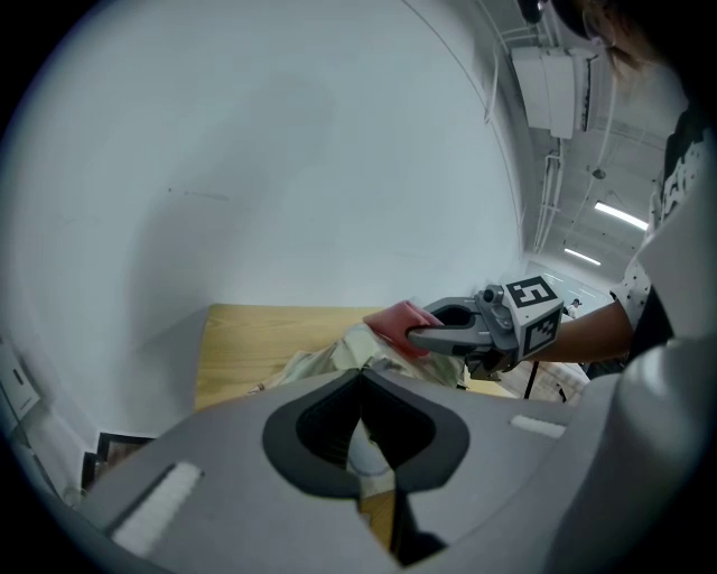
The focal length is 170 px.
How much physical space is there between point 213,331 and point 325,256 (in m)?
0.33

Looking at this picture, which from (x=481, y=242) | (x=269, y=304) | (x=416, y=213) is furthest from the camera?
(x=481, y=242)

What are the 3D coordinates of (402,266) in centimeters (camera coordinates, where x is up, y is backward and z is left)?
(7.5, -67.4, -17.3)

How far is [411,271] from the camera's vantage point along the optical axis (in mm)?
722

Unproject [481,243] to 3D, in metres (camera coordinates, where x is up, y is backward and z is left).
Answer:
(0.309, -1.106, -0.917)

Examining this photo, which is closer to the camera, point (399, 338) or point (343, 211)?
point (399, 338)

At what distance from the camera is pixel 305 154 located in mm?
334

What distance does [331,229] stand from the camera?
450 millimetres

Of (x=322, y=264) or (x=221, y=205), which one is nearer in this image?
(x=221, y=205)

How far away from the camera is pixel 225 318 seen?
31.3cm

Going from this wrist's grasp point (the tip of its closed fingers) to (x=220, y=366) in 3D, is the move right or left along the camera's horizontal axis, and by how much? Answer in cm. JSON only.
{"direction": "left", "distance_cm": 23.5}

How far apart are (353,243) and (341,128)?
327 mm

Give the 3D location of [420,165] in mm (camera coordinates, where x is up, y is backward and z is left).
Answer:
(447, -537, -226)

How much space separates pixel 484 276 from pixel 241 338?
181.8 cm

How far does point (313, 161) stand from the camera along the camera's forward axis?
35.1 centimetres

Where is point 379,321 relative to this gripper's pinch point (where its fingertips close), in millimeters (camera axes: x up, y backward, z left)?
(5, -109, -17)

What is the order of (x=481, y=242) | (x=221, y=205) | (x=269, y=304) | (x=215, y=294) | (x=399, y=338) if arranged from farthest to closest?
(x=481, y=242) > (x=269, y=304) > (x=215, y=294) > (x=221, y=205) > (x=399, y=338)

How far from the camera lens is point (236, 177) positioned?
27.5 cm

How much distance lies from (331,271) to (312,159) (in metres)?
0.31

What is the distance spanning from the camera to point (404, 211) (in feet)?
1.89

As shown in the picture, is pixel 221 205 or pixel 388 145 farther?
pixel 388 145

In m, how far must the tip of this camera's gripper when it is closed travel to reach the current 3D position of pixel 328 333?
0.32

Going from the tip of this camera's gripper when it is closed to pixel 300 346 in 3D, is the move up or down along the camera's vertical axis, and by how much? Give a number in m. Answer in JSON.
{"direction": "down", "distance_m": 0.077}

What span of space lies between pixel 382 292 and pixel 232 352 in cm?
53.1

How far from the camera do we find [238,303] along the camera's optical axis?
37.6 cm

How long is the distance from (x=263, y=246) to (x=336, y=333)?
0.921 feet

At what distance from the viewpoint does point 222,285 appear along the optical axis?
338mm
